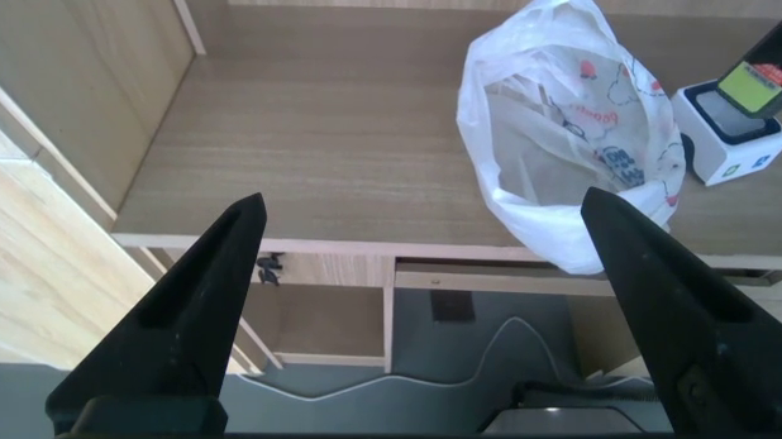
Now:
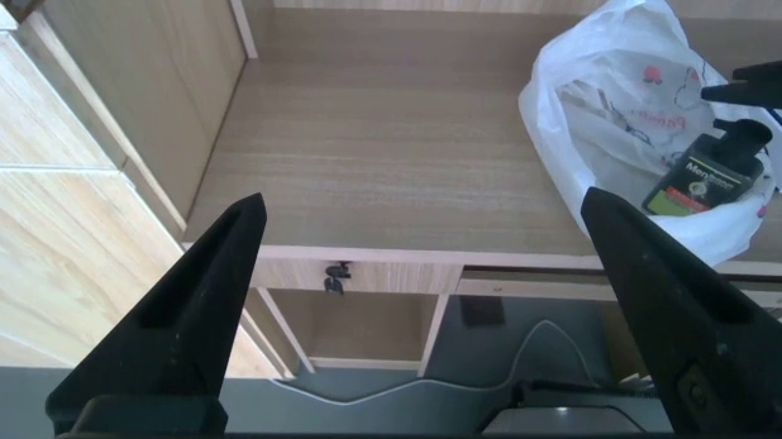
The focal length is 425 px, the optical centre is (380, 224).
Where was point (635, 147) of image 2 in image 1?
[569, 141]
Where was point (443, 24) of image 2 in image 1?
[394, 21]
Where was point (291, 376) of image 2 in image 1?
[258, 371]
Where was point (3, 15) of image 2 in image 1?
out of view
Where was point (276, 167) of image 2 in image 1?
[211, 160]
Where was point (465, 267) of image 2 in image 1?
[397, 259]
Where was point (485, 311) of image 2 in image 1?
[454, 307]
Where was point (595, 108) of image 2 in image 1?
[534, 102]
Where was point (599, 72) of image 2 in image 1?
[538, 67]
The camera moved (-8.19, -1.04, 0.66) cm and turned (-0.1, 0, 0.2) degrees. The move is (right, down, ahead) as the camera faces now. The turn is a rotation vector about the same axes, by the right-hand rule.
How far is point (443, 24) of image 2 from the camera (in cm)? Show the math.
Same point in image 1: (394, 21)
Lens distortion: small
With the camera's turn undone = (394, 21) rotated by (0.1, 0, -0.2) degrees = (393, 20)
Disparity in x = 393 - 443 = -50 px
Pixels from centre = 393 - 380 = 13 px
Depth = (focal length * move right - pixels from centre * move ahead) / disparity = (425 * (-8.19) - 13 * 0.66) / (-50) = (-3480.75 - 8.58) / (-50) = -3489.33 / (-50) = 69.8 cm
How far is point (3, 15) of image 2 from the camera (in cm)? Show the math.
Same point in image 1: out of view, so can't triangulate
Depth: about 25.7 cm
